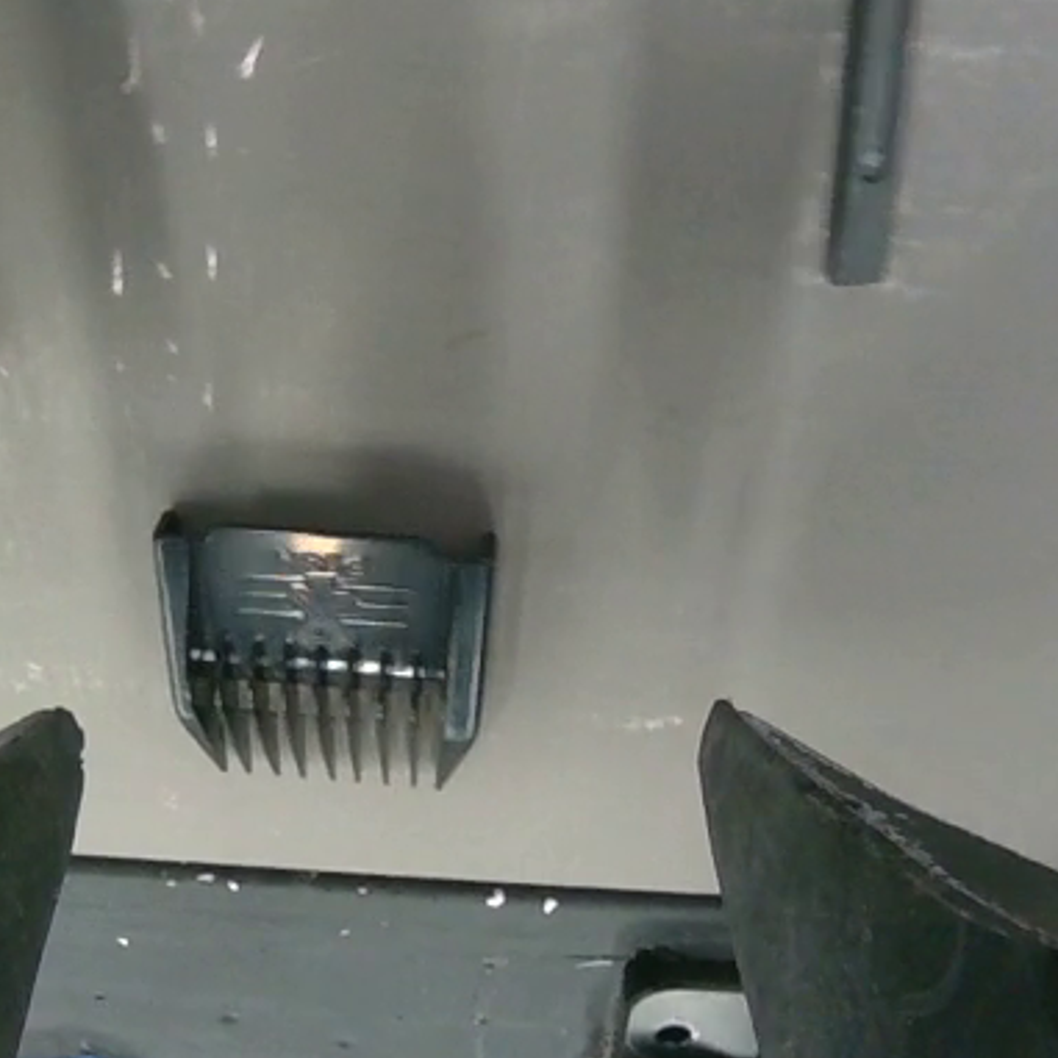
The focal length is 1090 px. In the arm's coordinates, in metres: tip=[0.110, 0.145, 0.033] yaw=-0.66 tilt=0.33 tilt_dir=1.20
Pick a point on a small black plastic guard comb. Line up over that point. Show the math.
Small black plastic guard comb: pixel (337, 648)
Going straight down, the gripper lands at: (404, 656)
Offset right in the picture ~ -0.010 m
Offset up in the picture ~ 0.001 m
Picture right, in the arm's axes = (cos(yaw), sin(yaw)) = (cos(-0.66), sin(-0.66)) = (0.790, -0.613)
Picture up, in the arm's axes = (-sin(yaw), cos(yaw)) = (0.613, 0.790)
Move = offset right * picture right + offset up * picture up = -0.010 * (0.790, -0.613) + 0.001 * (0.613, 0.790) = (-0.007, 0.007) m
Target = tip + move = (0.110, 0.145) + (-0.007, 0.007) = (0.103, 0.152) m
Length of the move = sqrt((-0.007)**2 + 0.007**2) = 0.010 m
Lined up already (within 0.02 m)? 0.010 < 0.02, so yes
